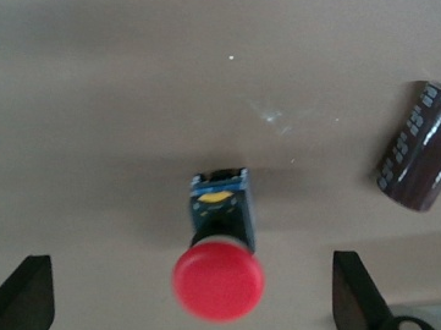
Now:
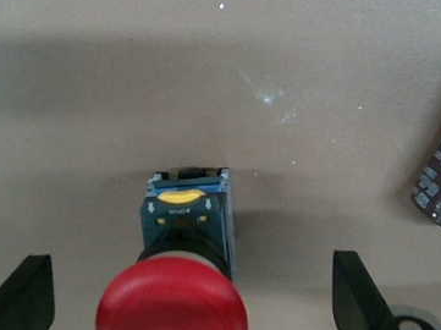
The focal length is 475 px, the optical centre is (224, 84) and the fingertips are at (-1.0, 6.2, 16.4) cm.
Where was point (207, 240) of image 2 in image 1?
[235, 223]
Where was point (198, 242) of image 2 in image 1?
[230, 226]
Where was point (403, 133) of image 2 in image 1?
[370, 134]
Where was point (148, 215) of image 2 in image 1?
[194, 210]
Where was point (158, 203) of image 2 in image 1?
[200, 203]
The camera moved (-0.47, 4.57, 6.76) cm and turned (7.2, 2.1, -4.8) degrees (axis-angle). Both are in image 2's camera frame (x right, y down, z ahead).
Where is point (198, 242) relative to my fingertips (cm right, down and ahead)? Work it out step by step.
Same point in image 1: (230, 226)
Lens distortion: small
Without the rotation = (230, 226) rotated by (-7.2, -2.1, 4.8) degrees = (197, 293)
Shift in y = 293 - 242 = 51 px
Pixels from centre = 293 - 84 = 209 px
Depth = (focal length * move down - pixels from centre * move ahead) / shift = (475 * 4.57 - 209 * 6.76) / 51 = (2170.75 - 1412.84) / 51 = 757.91 / 51 = 14.9 cm
Right of the camera = (x - centre x) * depth / focal length = (198 - 224) * 14.9 / 475 = -0.8 cm
Down from the camera = (y - centre y) * depth / focal length = (242 - 84) * 14.9 / 475 = 5.0 cm
Offset = (right, down, depth) - fingertips = (-0.8, 5.0, 14.9) - (-1.0, 6.2, 16.4) = (0.2, -1.2, -1.5) cm
If I closed now, would that point be between the fingertips? maybe
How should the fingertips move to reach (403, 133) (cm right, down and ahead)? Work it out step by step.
Same point in image 1: (370, 134)
Lens distortion: small
Without the rotation = (370, 134) rotated by (-7.2, -2.1, 4.8) degrees = (347, 206)
Shift in y = 206 - 133 = 73 px
Pixels from centre = 206 - 84 = 122 px
Depth = (focal length * move down - pixels from centre * move ahead) / shift = (475 * 4.57 - 122 * 6.76) / 73 = (2170.75 - 824.72) / 73 = 1346.03 / 73 = 18.4 cm
Right of the camera = (x - centre x) * depth / focal length = (403 - 224) * 18.4 / 475 = 6.9 cm
Down from the camera = (y - centre y) * depth / focal length = (133 - 84) * 18.4 / 475 = 1.9 cm
Offset = (right, down, depth) - fingertips = (6.9, 1.9, 18.4) - (-1.0, 6.2, 16.4) = (7.9, -4.3, 2.0) cm
If I closed now, would that point be between the fingertips? no
